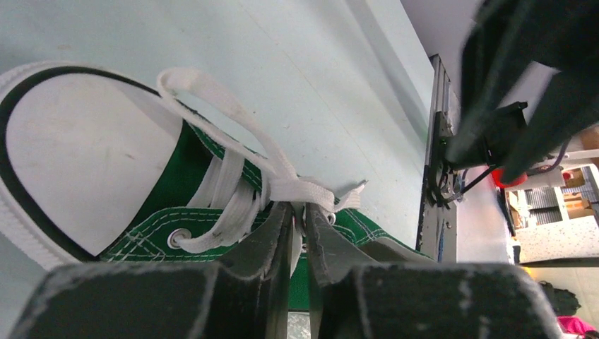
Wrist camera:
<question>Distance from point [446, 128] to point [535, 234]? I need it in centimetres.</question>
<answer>369.1 cm</answer>
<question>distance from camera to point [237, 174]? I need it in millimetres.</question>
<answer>134 mm</answer>
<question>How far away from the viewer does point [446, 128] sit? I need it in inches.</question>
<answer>23.0 in</answer>
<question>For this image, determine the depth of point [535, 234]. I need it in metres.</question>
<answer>3.339 m</answer>
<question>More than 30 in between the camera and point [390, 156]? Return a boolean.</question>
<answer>False</answer>
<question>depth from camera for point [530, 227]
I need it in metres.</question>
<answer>3.403 m</answer>
